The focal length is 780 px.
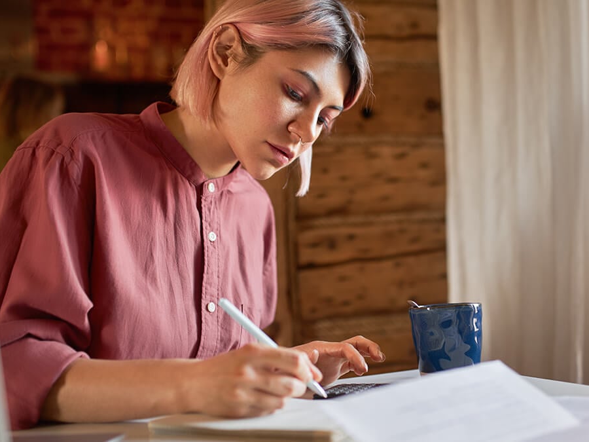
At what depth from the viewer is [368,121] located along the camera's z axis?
2699 millimetres

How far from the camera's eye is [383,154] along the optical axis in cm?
272

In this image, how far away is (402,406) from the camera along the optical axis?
0.71 meters

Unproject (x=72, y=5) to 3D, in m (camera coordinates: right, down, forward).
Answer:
(-1.30, -1.26, 4.59)

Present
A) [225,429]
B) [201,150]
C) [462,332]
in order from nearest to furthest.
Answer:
1. [225,429]
2. [462,332]
3. [201,150]

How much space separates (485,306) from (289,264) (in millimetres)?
667

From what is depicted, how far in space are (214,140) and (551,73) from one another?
135 centimetres

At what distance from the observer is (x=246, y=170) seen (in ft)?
4.65

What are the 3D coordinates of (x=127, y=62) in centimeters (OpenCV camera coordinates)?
(-99, -94, 466)

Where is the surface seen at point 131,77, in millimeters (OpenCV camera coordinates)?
(-971, -852, 4663)

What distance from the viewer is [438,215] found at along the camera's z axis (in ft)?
9.14

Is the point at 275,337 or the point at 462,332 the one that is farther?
the point at 275,337

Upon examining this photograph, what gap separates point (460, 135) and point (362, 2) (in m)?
0.57

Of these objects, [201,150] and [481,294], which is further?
[481,294]

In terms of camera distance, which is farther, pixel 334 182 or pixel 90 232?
pixel 334 182

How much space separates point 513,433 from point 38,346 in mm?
557

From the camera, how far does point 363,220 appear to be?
2.70 m

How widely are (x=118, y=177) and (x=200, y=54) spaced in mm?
292

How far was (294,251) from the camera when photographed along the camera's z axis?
8.59 ft

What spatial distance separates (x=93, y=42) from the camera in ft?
15.2

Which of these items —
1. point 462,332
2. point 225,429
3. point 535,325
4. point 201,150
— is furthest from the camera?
point 535,325

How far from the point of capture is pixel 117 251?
3.73ft

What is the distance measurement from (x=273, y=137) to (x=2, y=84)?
349cm
